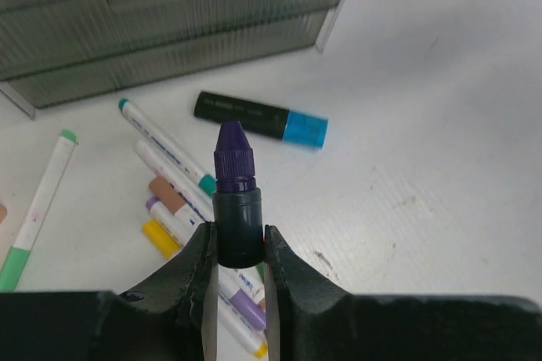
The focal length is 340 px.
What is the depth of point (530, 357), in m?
0.030
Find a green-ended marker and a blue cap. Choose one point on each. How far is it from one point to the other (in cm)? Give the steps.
Green-ended marker: pixel (40, 207), depth ≈ 24.2 cm
Blue cap: pixel (305, 129), depth ≈ 26.0 cm
Gap in the image plane ≈ 20.2 cm
Depth gap = 26.0 − 24.2 = 1.8 cm
Total distance = √(gap in the image plane² + depth gap²) = √(20.2² + 1.8²) = 20.3 cm
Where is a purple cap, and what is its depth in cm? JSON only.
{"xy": [236, 189], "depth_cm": 12.7}
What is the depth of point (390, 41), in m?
0.305
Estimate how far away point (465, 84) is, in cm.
29.7
